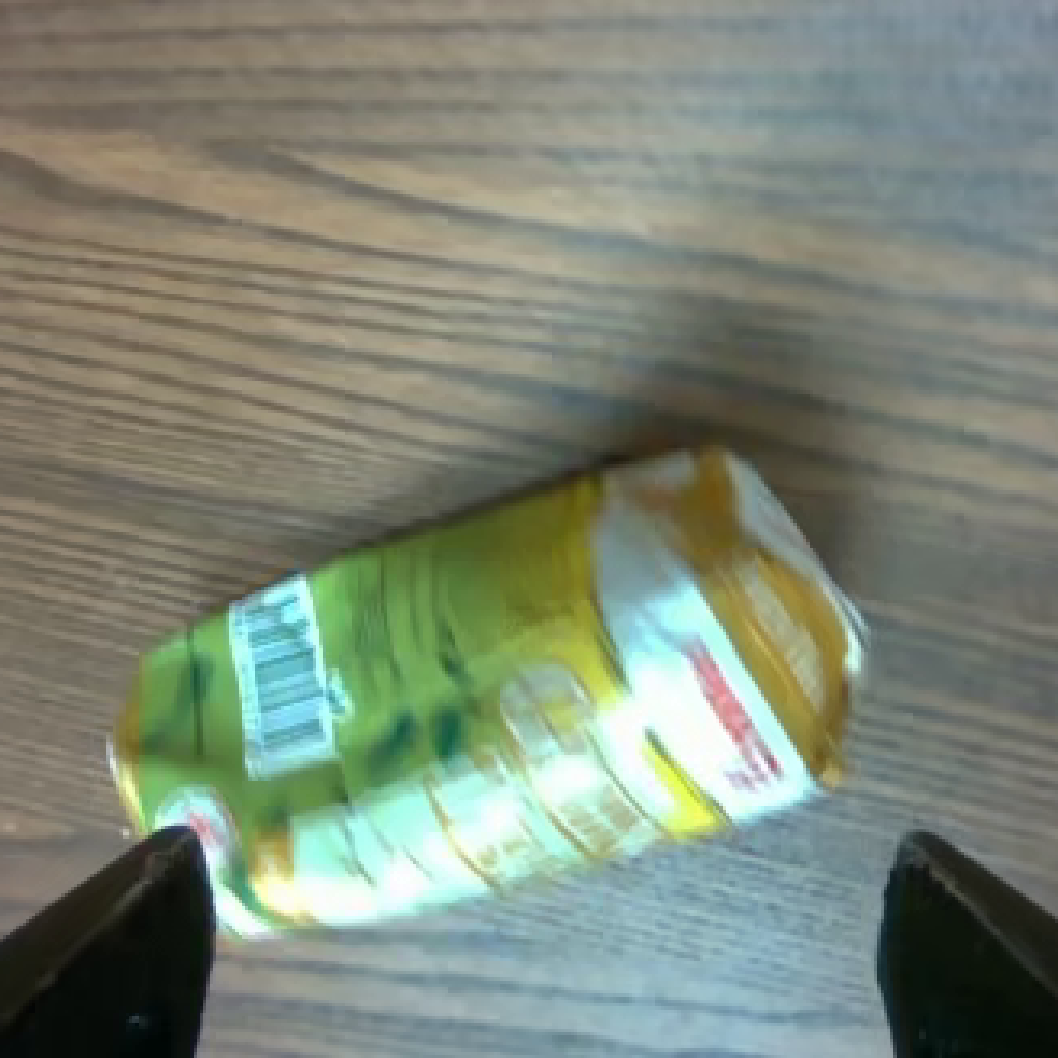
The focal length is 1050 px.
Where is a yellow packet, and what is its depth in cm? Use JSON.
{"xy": [533, 691], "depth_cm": 16.4}
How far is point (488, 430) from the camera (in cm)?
21.3
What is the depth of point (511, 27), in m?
0.196
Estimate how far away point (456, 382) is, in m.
0.213
